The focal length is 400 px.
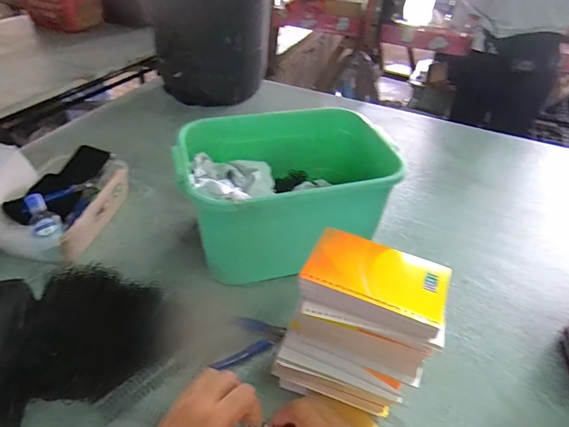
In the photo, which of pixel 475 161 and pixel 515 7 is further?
pixel 515 7

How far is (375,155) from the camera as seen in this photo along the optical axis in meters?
0.653

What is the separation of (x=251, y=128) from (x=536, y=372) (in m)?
0.586

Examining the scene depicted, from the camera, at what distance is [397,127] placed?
45.54 inches

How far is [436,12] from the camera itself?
2291 mm

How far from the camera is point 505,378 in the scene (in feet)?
1.776

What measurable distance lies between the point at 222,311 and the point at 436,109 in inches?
79.42

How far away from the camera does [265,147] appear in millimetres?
799

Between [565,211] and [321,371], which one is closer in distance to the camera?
[321,371]

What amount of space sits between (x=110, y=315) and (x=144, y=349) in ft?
0.233

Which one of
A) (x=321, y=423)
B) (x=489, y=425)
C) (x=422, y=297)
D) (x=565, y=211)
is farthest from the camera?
(x=565, y=211)

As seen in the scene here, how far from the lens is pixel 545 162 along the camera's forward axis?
0.992 m

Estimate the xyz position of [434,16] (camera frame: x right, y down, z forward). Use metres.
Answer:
(0.862, -1.134, 2.289)

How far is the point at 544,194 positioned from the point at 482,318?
0.474 meters

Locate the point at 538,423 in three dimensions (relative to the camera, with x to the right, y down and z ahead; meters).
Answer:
(0.316, 0.261, 0.495)

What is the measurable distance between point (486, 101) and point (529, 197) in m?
1.072

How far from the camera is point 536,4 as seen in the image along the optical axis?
1549mm

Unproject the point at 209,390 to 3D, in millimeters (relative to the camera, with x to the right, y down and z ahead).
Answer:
(-62, 146, 328)

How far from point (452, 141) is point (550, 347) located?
658 millimetres

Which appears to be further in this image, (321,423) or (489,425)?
(489,425)

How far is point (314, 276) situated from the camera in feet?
1.224

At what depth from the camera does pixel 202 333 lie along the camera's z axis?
568mm

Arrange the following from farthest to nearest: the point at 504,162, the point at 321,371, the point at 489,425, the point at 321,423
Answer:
the point at 504,162 → the point at 489,425 → the point at 321,371 → the point at 321,423
